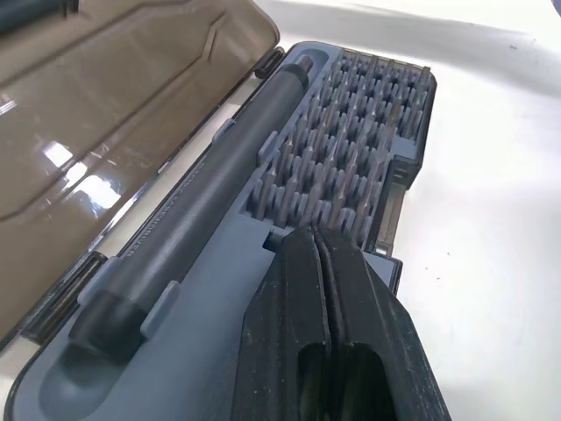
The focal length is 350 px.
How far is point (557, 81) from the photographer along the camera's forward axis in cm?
21.3

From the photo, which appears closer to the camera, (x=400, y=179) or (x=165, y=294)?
(x=165, y=294)

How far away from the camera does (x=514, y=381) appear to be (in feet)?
0.336

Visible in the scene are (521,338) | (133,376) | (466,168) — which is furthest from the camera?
(466,168)

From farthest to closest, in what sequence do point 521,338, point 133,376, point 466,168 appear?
point 466,168
point 521,338
point 133,376

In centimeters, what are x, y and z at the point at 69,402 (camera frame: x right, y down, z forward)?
(-5.1, 4.6, 8.2)

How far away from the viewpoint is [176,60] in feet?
0.537

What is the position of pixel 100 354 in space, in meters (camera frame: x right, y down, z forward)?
(-0.045, 0.035, 0.085)

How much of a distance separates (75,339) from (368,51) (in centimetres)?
22.0

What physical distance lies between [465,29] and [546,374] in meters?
0.241

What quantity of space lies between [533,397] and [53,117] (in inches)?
7.07

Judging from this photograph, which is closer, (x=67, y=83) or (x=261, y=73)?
(x=67, y=83)

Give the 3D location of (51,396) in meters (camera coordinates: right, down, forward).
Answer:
(-0.055, 0.045, 0.082)

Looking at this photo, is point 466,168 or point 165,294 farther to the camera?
point 466,168

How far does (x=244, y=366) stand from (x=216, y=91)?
0.148 meters

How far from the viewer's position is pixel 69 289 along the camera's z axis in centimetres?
9.9

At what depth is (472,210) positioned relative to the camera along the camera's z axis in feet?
0.468

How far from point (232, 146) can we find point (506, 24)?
0.259 metres

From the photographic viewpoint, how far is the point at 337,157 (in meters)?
0.129

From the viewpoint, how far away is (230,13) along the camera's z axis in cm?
19.4

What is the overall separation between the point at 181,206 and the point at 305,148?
0.167 feet

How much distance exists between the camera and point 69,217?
0.366ft

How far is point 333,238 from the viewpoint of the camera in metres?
0.088
